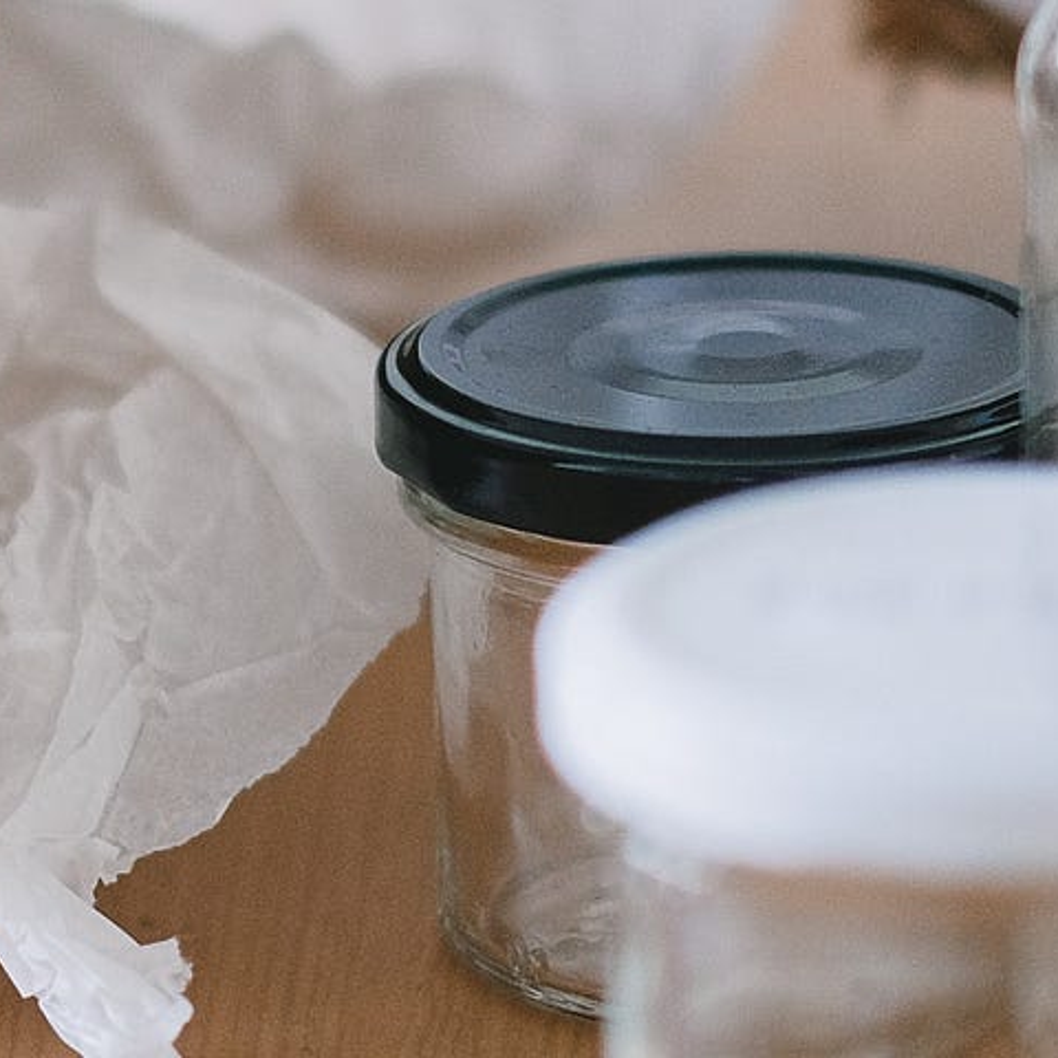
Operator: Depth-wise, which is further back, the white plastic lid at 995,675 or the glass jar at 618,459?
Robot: It would be the glass jar.
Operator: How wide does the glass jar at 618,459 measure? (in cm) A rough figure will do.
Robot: roughly 7 centimetres
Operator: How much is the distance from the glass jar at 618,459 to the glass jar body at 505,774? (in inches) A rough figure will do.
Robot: Somewhere around 2 inches.
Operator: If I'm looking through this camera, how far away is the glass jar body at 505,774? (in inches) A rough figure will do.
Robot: Somewhere near 18 inches.
